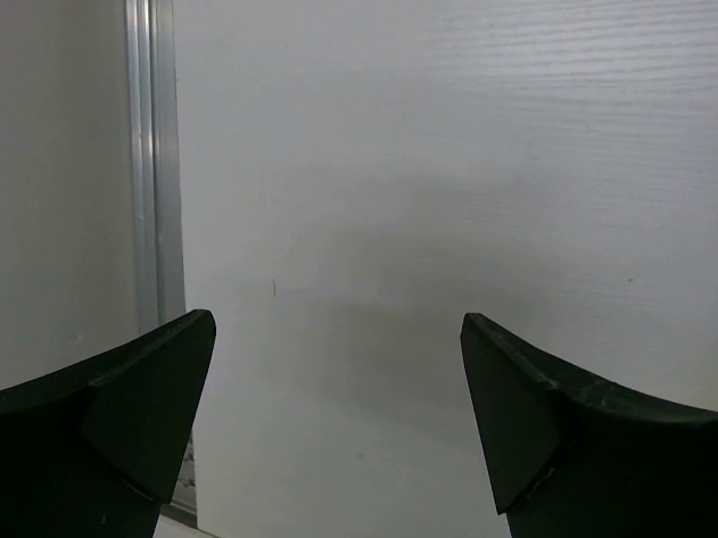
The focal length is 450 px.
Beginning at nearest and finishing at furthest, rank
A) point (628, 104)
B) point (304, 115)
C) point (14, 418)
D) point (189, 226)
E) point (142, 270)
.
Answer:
point (14, 418)
point (628, 104)
point (304, 115)
point (189, 226)
point (142, 270)

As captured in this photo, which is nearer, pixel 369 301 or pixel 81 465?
pixel 81 465

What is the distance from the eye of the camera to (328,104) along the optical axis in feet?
0.92

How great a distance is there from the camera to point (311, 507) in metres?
0.36

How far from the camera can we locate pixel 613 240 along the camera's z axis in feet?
0.81

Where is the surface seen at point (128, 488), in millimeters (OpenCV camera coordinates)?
(-51, 48, 96)

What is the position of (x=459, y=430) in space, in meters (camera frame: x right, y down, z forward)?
(0.068, 0.110, 0.303)

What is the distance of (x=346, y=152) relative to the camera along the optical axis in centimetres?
28.5

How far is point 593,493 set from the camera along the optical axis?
0.07m

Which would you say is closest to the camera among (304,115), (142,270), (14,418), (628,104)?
(14,418)

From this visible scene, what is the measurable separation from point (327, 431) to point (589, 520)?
28.5 centimetres

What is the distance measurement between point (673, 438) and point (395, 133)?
24.4cm

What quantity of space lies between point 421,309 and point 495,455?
0.18 metres

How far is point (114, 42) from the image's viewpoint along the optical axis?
13.41 inches

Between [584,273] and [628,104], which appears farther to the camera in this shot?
[584,273]

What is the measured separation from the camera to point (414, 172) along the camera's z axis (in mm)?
274

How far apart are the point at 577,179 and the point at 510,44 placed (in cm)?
8.1

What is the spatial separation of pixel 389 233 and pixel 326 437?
16.6cm

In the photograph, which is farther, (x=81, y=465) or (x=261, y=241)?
(x=261, y=241)

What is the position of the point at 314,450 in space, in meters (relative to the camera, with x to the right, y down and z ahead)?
(-0.035, 0.142, 0.346)

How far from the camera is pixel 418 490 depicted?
324 mm

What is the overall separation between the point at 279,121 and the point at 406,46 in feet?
0.31

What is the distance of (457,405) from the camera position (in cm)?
29.9
